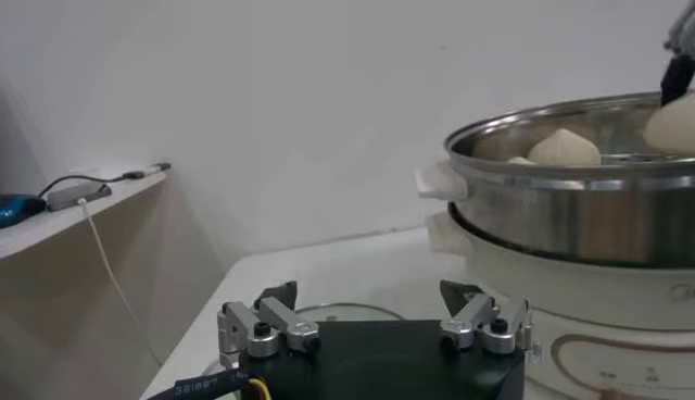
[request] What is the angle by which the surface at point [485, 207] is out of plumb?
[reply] 1 deg
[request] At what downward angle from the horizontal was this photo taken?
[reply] 19 deg
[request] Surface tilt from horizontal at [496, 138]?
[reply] 76 deg
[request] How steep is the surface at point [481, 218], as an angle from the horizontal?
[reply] 88 deg
